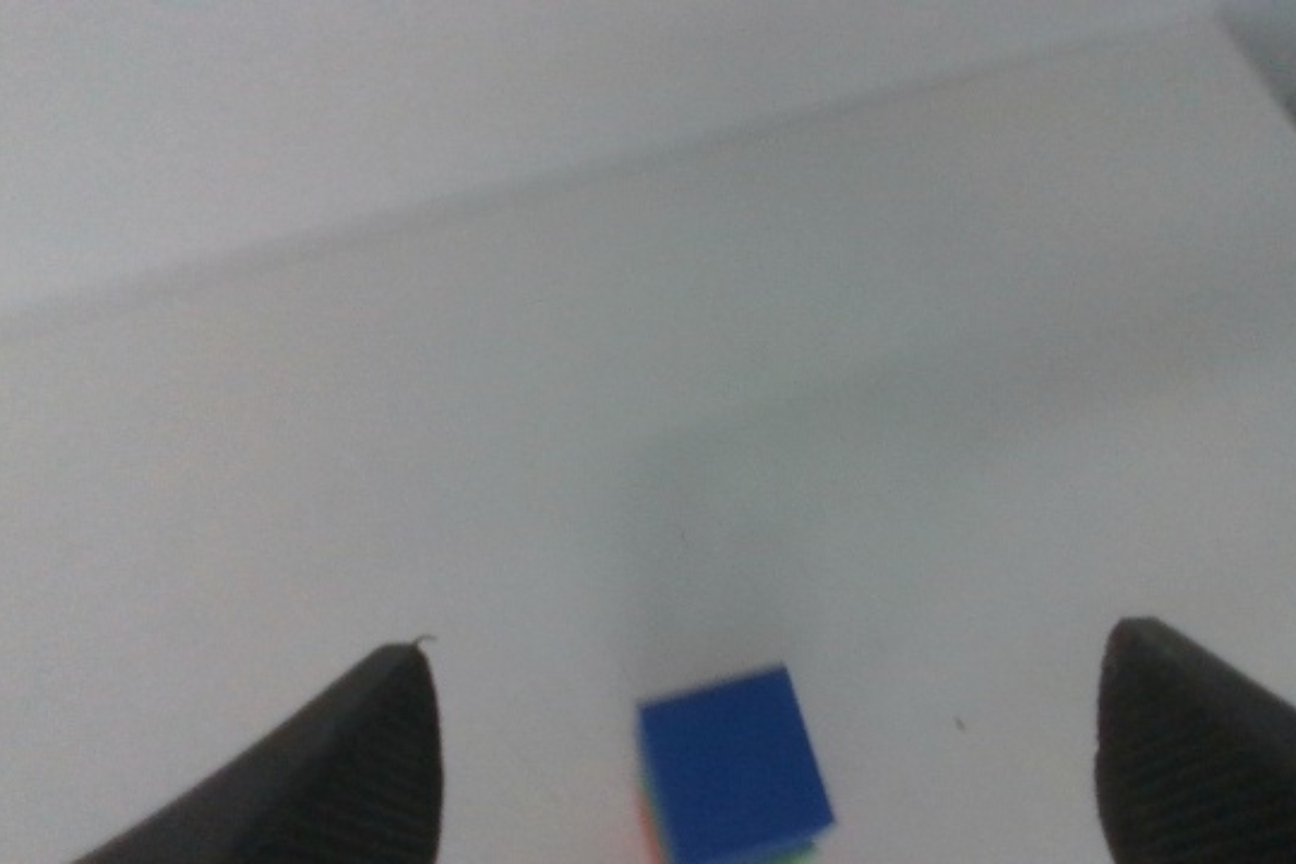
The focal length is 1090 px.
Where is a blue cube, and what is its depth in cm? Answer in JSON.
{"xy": [730, 771], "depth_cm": 32.6}
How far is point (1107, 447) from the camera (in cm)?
56.4
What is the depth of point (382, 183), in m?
0.545
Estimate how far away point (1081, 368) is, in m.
0.587
